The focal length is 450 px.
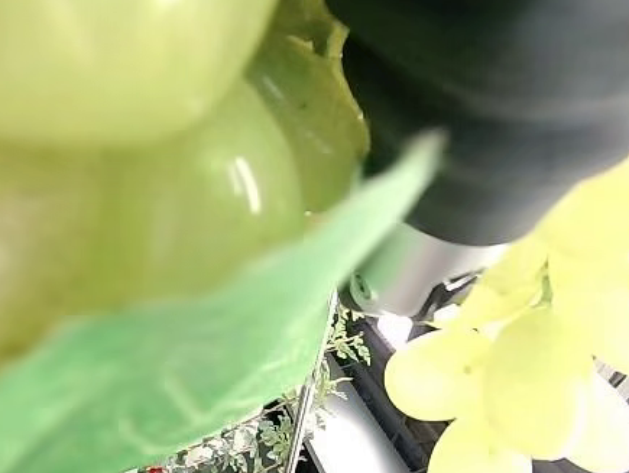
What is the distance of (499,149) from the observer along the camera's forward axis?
6.8 cm

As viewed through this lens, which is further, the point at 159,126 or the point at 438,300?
the point at 438,300

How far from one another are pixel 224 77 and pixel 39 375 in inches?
1.80

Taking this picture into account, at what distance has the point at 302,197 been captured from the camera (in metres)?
0.068

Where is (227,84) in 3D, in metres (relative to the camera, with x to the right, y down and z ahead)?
(-0.013, -0.022, 0.064)

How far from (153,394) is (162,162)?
0.032 metres

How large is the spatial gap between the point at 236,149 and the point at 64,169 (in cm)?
2.3

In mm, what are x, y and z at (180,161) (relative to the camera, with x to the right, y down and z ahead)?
(-18, -10, 60)

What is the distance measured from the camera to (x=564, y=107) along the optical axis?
64 millimetres

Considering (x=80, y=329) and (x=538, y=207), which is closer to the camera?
(x=80, y=329)

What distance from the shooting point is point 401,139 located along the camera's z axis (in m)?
0.072

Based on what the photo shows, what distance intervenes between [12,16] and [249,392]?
0.195ft

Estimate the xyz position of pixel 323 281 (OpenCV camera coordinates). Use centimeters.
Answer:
(0.1, 0.7, 6.7)

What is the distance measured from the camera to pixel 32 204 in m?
0.054

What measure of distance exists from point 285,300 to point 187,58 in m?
0.035

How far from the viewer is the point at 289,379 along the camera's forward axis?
0.252 feet

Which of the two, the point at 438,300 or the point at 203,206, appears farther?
the point at 438,300

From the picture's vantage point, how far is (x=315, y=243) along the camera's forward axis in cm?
6.3

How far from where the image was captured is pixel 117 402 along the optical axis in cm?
5.9

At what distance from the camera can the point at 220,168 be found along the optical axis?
6.1 centimetres

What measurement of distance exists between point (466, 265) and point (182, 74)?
0.192 ft
